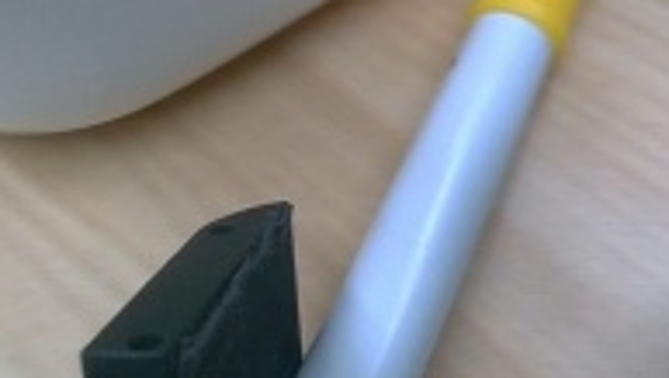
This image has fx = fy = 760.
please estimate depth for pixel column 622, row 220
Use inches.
4.5 inches.
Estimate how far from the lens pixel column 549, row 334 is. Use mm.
107 millimetres.
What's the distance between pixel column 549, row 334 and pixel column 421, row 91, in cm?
4.8 centimetres.
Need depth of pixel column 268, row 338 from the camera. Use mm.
81 millimetres.
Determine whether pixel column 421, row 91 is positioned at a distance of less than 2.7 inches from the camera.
No.
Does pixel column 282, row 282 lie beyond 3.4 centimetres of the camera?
Yes.
